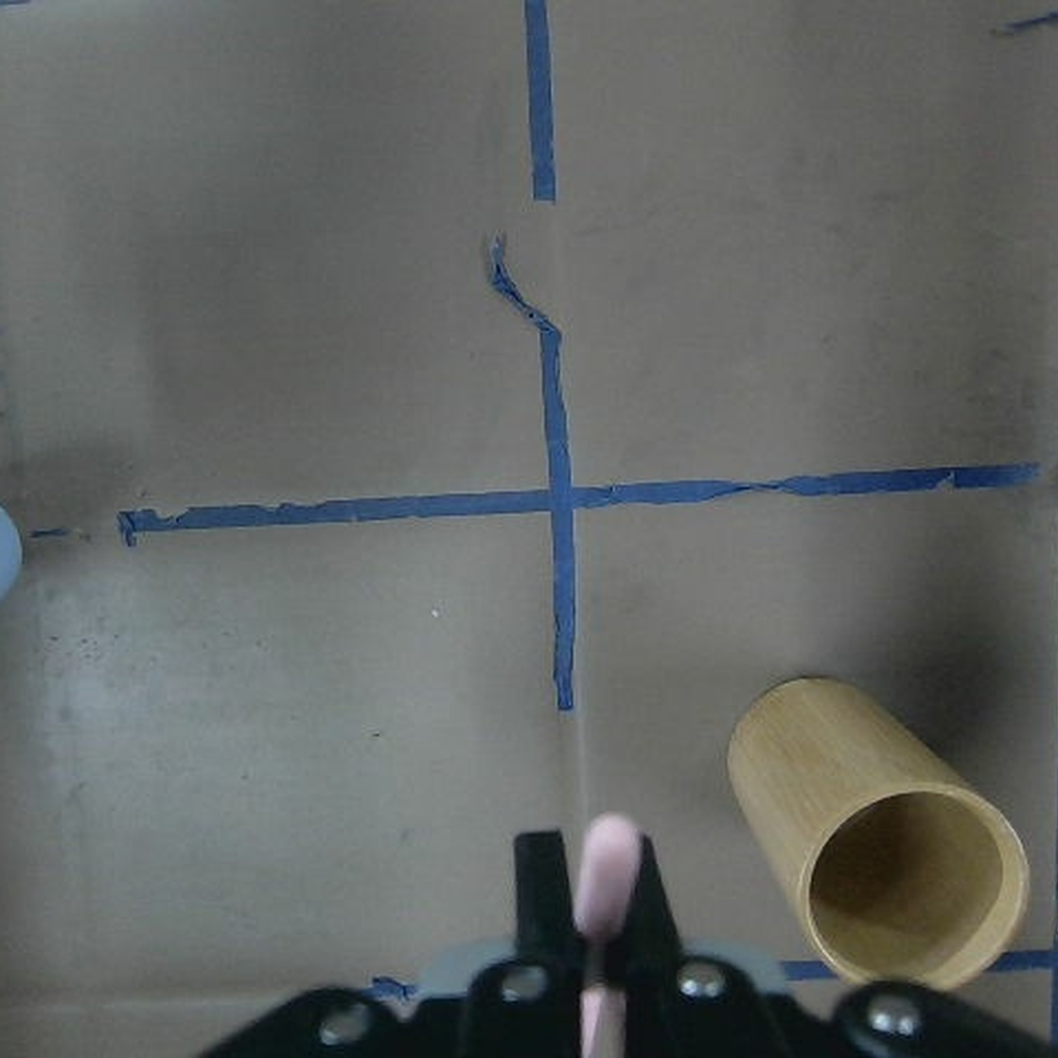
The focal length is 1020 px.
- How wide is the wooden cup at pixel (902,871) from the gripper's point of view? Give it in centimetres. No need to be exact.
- about 8cm
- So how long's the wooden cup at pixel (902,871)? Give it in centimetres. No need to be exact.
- about 14cm
